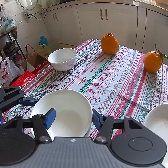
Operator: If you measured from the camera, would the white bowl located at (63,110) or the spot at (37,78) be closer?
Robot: The white bowl located at (63,110).
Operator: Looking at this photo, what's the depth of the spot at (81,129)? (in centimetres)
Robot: Approx. 14.1cm.
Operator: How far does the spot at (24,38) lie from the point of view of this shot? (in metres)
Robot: Approx. 1.313m.
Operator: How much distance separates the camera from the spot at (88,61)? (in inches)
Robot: Approx. 15.1in.
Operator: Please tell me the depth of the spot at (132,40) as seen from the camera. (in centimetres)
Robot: Approx. 87.7cm.
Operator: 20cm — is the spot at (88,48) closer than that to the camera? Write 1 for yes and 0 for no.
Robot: 0
